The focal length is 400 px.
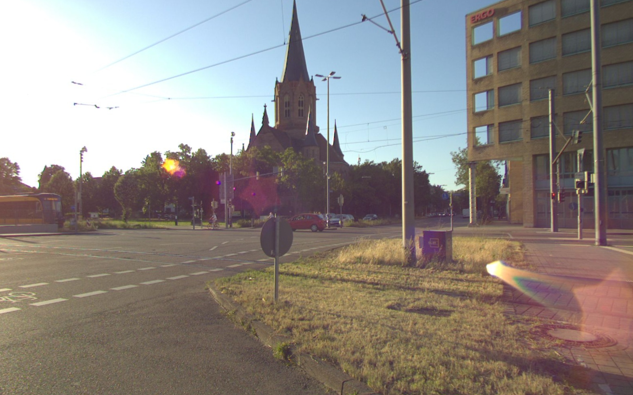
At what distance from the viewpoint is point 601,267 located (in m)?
9.97

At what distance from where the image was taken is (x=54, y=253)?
14187 mm

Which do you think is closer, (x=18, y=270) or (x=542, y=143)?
(x=18, y=270)

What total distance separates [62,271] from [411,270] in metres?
8.31

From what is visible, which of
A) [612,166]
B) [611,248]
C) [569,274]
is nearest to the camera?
[569,274]

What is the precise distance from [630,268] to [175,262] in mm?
11357

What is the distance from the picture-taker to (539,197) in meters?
40.5

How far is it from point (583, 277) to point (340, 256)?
19.1ft

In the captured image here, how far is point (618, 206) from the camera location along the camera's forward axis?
36.3 meters

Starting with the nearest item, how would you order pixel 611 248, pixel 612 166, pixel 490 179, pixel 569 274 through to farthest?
pixel 569 274, pixel 611 248, pixel 612 166, pixel 490 179

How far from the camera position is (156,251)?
48.5 feet

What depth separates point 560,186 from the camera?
3886 cm

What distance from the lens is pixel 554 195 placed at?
1638 inches

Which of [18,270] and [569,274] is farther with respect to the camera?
[18,270]

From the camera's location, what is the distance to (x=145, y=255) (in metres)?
13.3

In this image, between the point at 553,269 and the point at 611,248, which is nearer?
the point at 553,269

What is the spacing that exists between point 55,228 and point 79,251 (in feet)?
67.2

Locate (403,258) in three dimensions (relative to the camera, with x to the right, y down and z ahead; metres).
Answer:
(2.14, 1.46, 10.14)

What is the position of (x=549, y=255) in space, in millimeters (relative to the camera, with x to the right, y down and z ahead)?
(6796, 1665, 12309)

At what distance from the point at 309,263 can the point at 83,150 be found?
66.2 metres

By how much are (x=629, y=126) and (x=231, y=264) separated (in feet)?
126

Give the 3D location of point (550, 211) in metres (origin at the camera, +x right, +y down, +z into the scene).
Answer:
(21.79, 1.23, 39.37)

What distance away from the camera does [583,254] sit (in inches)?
502
